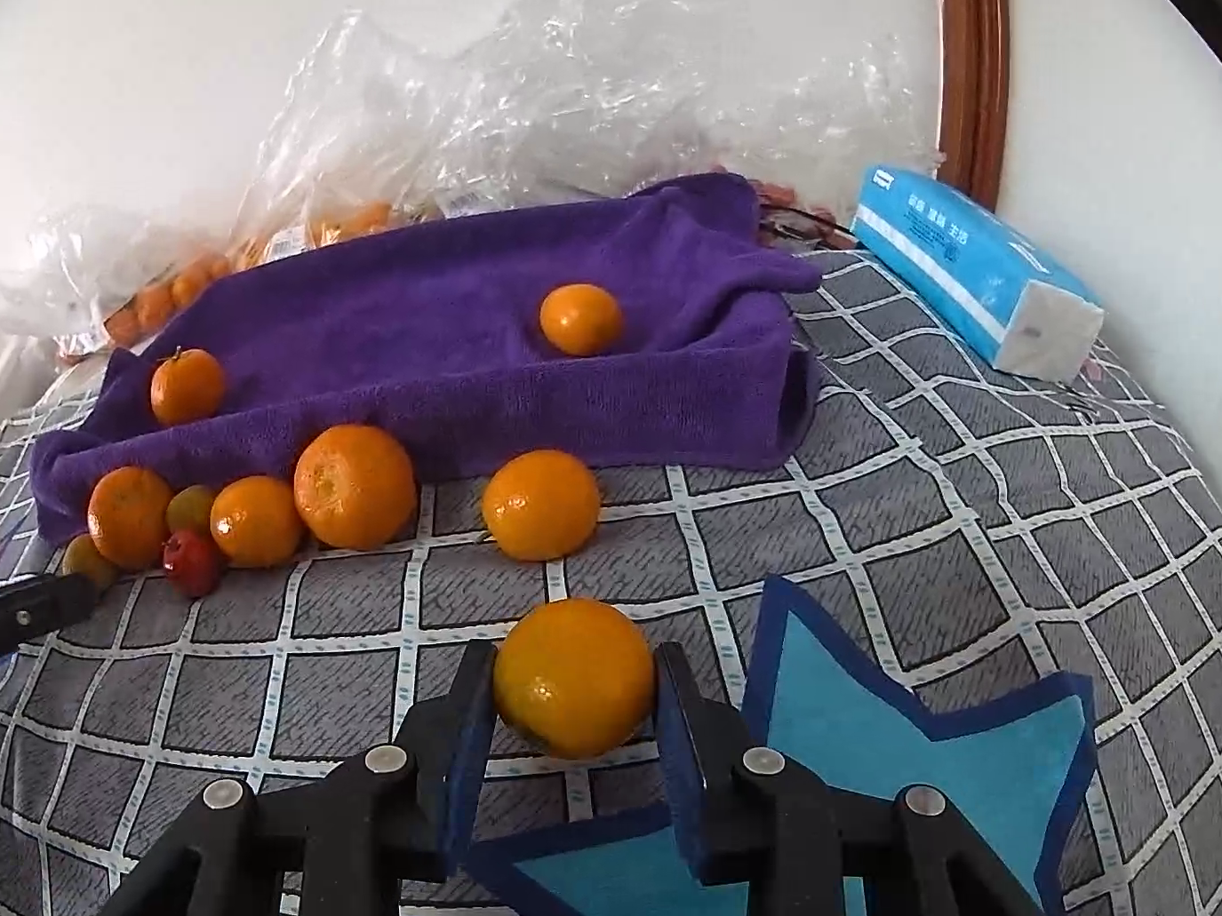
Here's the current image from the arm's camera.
Compared with the blue tissue pack, the round orange citrus fruit at pixel [542, 500] sits to the left in the photo.
If the robot picked up the blue tissue pack, it would carry it to the smooth oval orange fruit at pixel [581, 320] by moving it to the left in the frame.
Toward the round orange citrus fruit at pixel [542, 500], the smooth oval orange fruit at pixel [581, 320] must move in the image in this vertical direction: down.
Sliding the round orange citrus fruit at pixel [542, 500] over to the blue tissue pack would move it in the image in this vertical direction: up.
